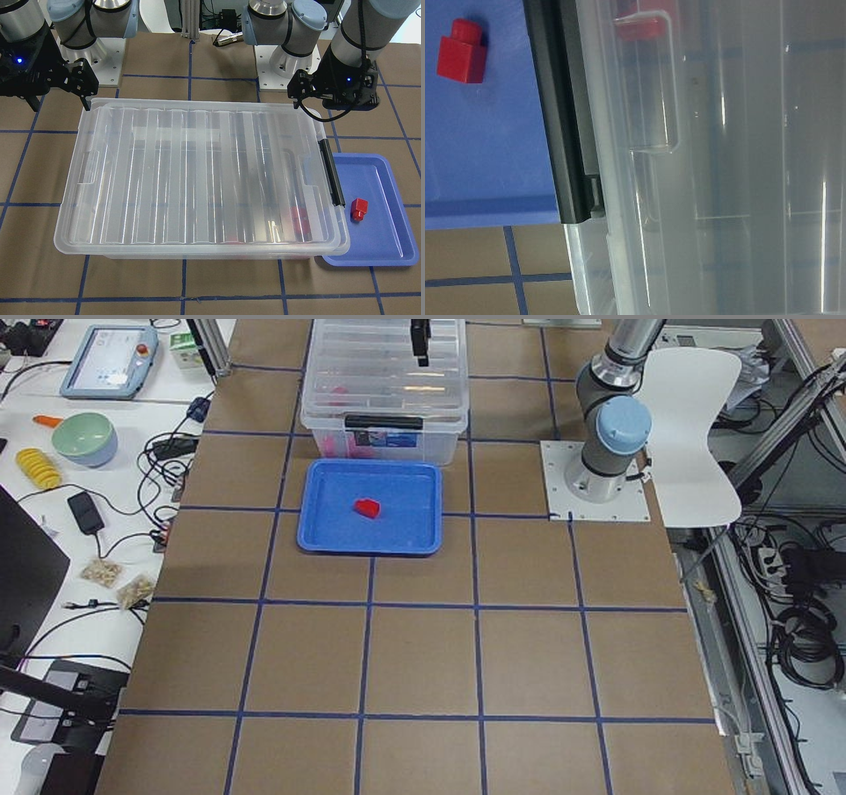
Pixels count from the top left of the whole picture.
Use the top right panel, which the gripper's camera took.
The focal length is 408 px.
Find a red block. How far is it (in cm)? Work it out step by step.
Pixel: (461, 58)
Edges: (459, 82), (467, 20)
Span in the image = sqrt((467 - 459)^2 + (82 - 20)^2) = 63 px
True span: about 5.7 cm
Depth = focal length * true span / span in the image = 408 * 5.7 / 63 = 36.9 cm
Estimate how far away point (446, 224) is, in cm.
44.2
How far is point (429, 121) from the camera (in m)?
0.42
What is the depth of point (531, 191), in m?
0.44
